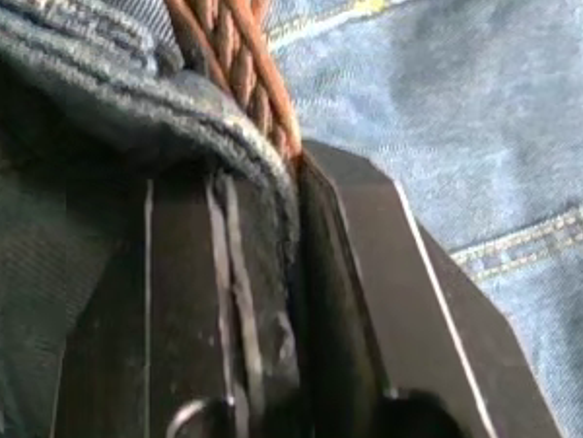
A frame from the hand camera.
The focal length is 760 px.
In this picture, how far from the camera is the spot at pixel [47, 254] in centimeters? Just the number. 9.0
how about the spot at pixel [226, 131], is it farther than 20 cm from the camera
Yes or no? No
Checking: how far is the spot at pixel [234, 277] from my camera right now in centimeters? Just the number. 7.1
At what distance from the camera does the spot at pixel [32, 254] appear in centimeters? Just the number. 8.9
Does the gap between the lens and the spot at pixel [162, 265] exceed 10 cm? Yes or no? No
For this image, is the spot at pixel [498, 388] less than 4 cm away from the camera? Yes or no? No
